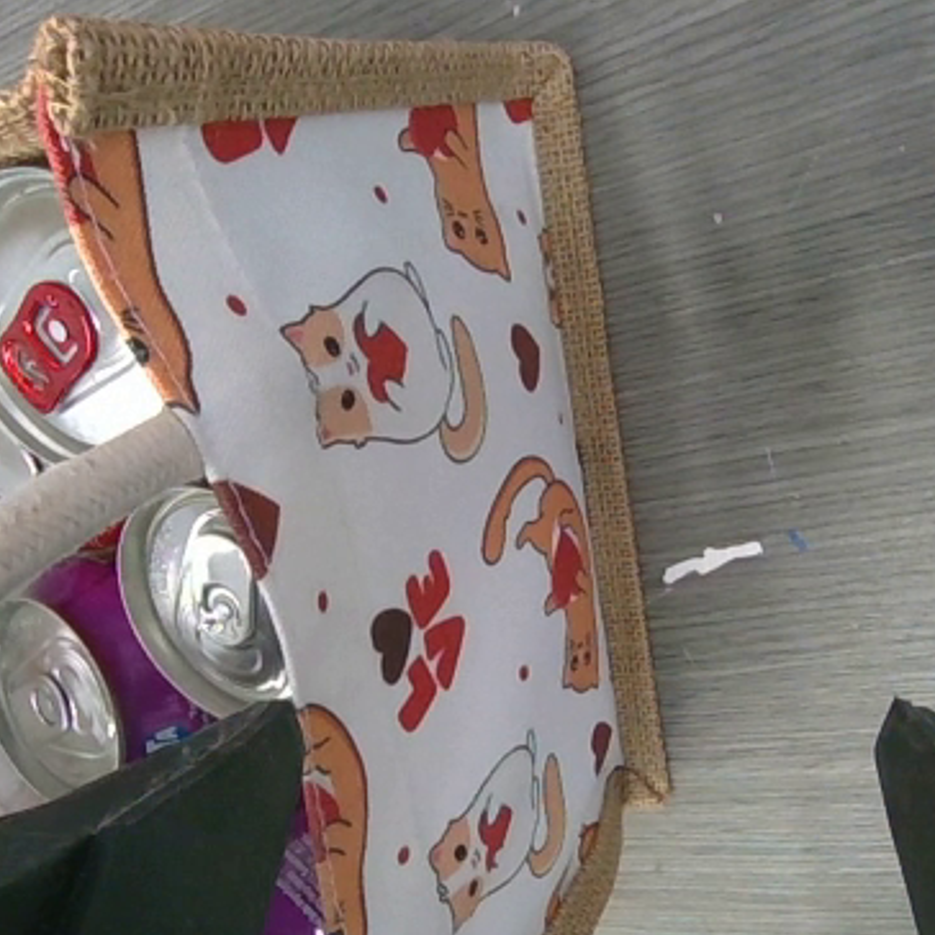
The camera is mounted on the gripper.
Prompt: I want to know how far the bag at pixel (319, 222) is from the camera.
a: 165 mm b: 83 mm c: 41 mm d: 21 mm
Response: a

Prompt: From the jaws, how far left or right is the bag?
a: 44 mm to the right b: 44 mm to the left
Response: b

